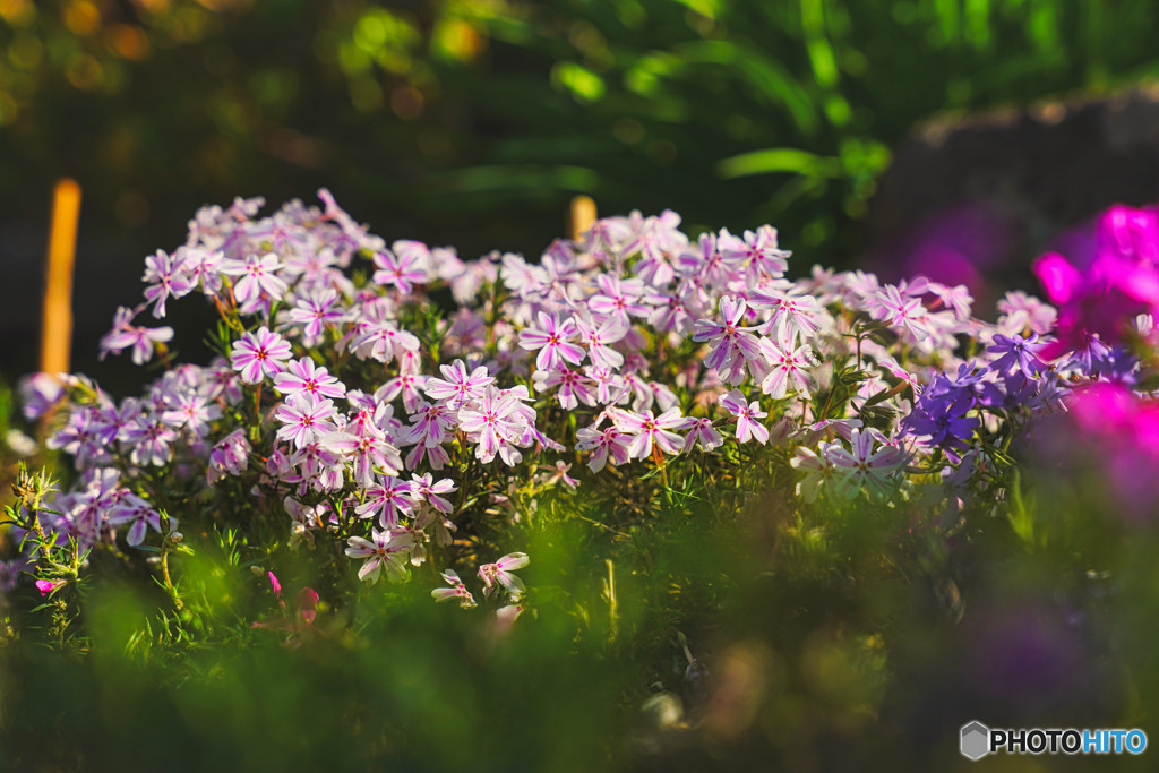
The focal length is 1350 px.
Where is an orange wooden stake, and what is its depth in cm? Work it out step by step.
Position in the image: (59, 280)
Opposite edges: (52, 372), (66, 178)
Size in pixels = √((66 - 52)² + (372 - 178)²) = 195 px
Physical size ≈ 8.5 cm
Depth = focal length · physical size / size in pixels = 1350 · 8.5 / 195 = 58.8 cm
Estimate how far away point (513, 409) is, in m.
0.325
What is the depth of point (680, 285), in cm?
37.1
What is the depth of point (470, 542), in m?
0.364
